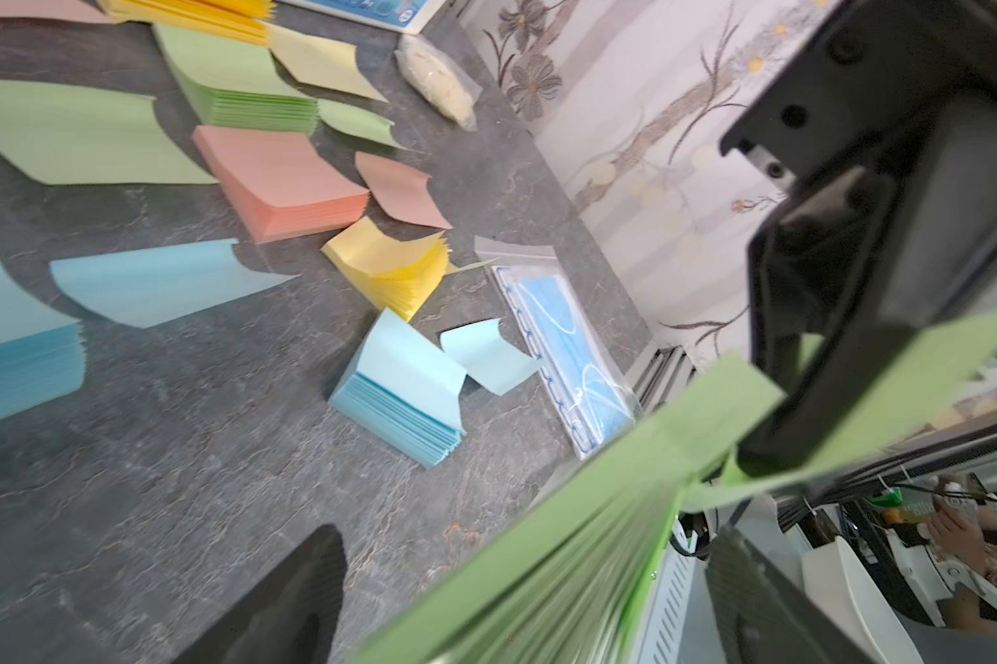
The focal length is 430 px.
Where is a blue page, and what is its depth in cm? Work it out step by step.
Location: (141, 287)
Edges: (169, 246), (178, 316)
Size in the image = √((178 - 169)² + (316 - 246)²) = 71 px
Actual size ≈ 3.7 cm
Depth = focal length · actual size / size in the image = 430 · 3.7 / 71 = 22.4 cm
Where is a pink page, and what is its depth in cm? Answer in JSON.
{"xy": [396, 182], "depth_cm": 39.6}
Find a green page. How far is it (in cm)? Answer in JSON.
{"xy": [72, 133], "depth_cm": 21.3}
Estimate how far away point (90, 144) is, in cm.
21.8
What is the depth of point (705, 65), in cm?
69.9
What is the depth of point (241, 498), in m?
0.20
